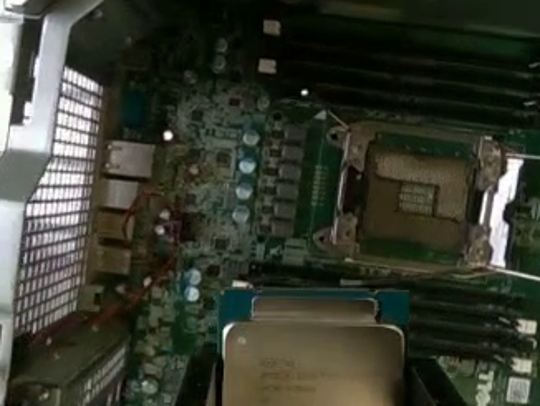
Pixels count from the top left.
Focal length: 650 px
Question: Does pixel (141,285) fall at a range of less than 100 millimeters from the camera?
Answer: no

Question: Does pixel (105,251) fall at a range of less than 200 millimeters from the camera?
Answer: no

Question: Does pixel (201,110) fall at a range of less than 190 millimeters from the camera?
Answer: no

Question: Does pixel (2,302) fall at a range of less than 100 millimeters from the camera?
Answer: no

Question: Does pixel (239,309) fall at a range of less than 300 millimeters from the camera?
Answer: yes

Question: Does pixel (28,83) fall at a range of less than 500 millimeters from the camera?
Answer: yes

